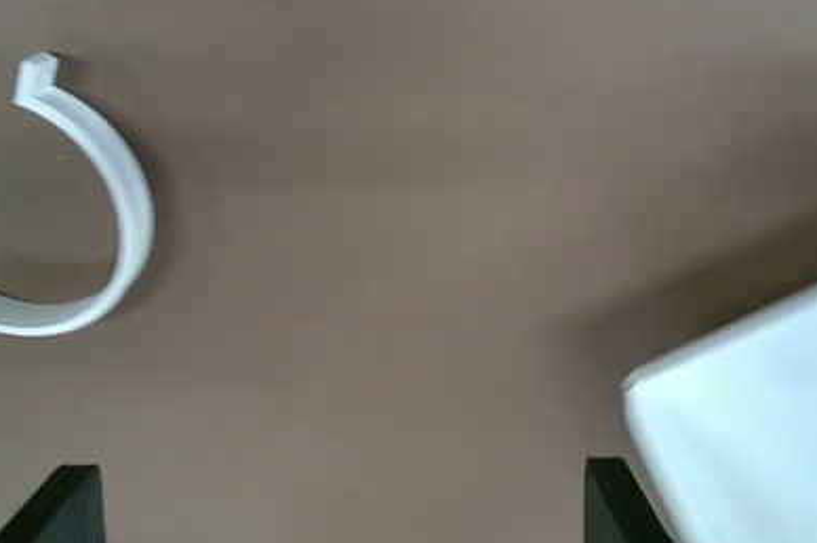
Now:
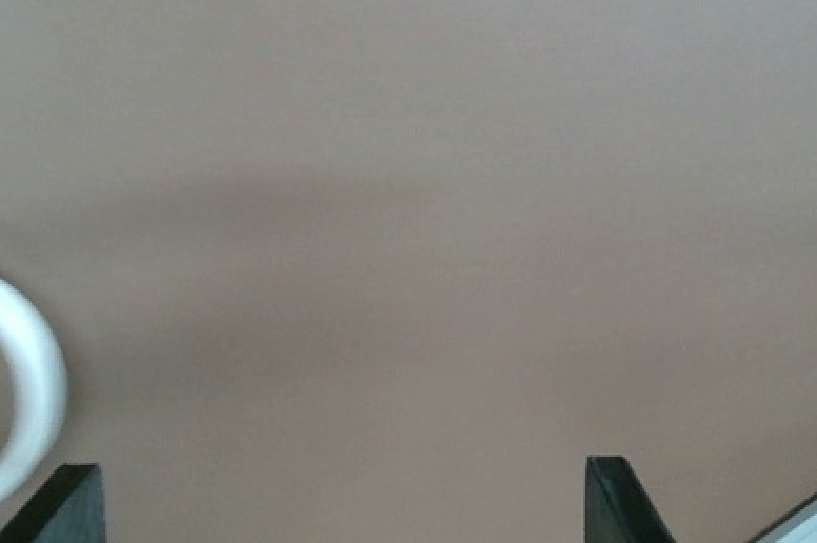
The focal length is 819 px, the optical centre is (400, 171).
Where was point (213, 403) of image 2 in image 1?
[307, 273]
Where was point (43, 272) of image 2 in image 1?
[147, 114]
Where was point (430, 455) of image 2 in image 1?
[520, 361]
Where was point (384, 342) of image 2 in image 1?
[495, 244]
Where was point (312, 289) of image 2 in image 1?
[429, 179]
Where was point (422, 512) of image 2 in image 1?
[500, 411]
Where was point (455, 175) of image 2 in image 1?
[611, 84]
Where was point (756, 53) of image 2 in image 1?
out of view
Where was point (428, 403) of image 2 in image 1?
[529, 311]
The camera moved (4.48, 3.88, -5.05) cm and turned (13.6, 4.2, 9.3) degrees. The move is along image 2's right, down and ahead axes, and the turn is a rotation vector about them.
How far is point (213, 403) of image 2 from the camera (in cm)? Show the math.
Match in image 1: (307, 273)
Lens distortion: small
With the camera's turn undone = (307, 273) rotated by (-13.6, -4.2, -9.3) degrees = (273, 502)
Shift in y = 502 - 403 = 99 px
Pixels from centre = 502 - 171 = 331 px
Depth = (focal length * move down - pixels from centre * move ahead) / shift = (819 * 3.88 - 331 * (-5.05)) / 99 = (3177.72 - (-1671.55)) / 99 = 4849.27 / 99 = 49.0 cm
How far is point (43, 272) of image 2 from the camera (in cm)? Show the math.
Match in image 1: (147, 114)
Lens distortion: small
With the camera's turn undone = (147, 114) rotated by (-13.6, -4.2, -9.3) degrees = (84, 359)
Shift in y = 359 - 272 = 87 px
Pixels from centre = 359 - 171 = 188 px
Depth = (focal length * move down - pixels from centre * move ahead) / shift = (819 * 3.88 - 188 * (-5.05)) / 87 = (3177.72 - (-949.4)) / 87 = 4127.12 / 87 = 47.4 cm
